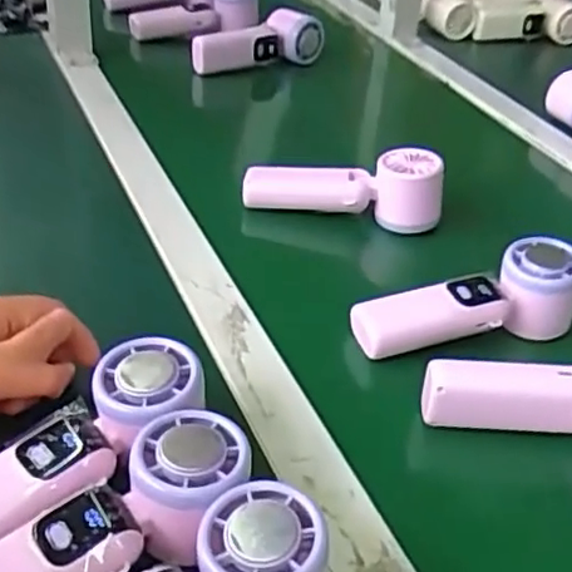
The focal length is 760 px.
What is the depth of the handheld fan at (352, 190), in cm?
66.2
